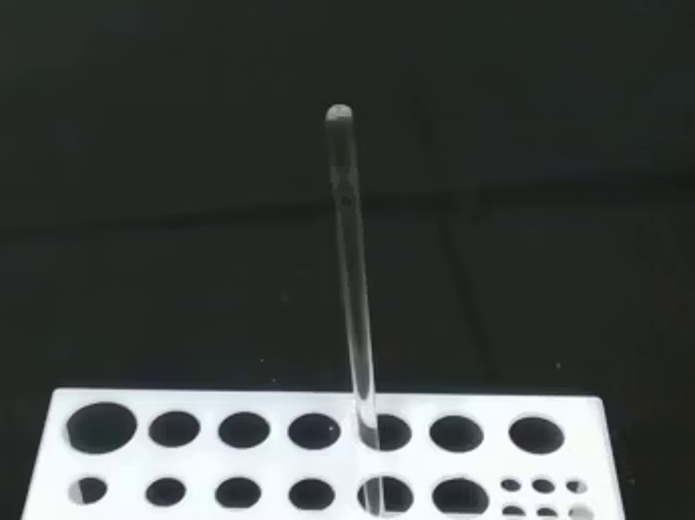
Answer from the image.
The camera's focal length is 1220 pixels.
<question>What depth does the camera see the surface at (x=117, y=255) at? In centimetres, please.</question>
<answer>around 70.2 cm</answer>
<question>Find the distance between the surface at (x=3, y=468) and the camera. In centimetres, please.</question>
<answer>around 58.2 cm</answer>
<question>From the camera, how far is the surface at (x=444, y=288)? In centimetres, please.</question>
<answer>around 68.5 cm</answer>
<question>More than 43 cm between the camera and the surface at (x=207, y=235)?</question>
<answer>yes</answer>
